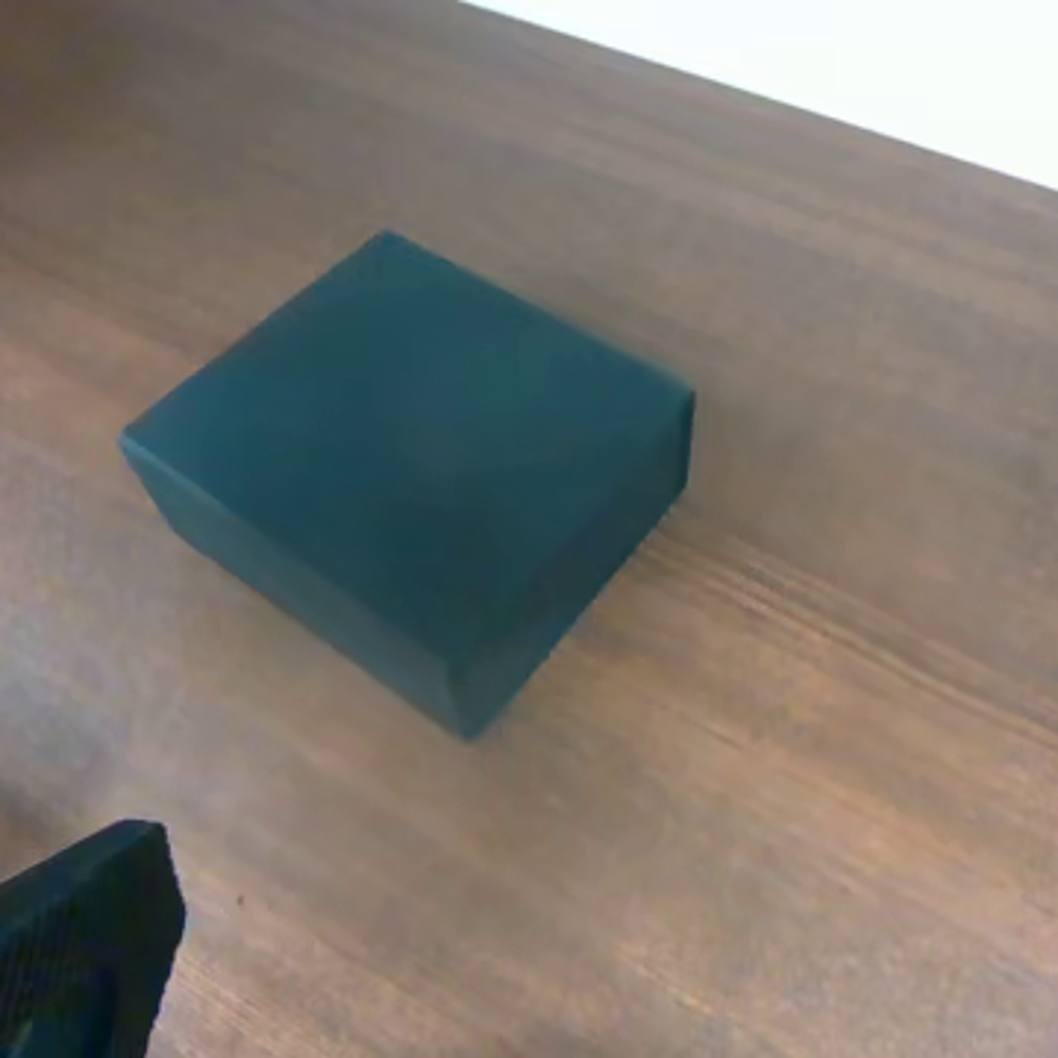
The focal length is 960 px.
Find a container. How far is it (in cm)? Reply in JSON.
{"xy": [409, 471], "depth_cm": 42.9}
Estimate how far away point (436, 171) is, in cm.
68.2
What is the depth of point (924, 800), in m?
0.436
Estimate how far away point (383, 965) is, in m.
0.394
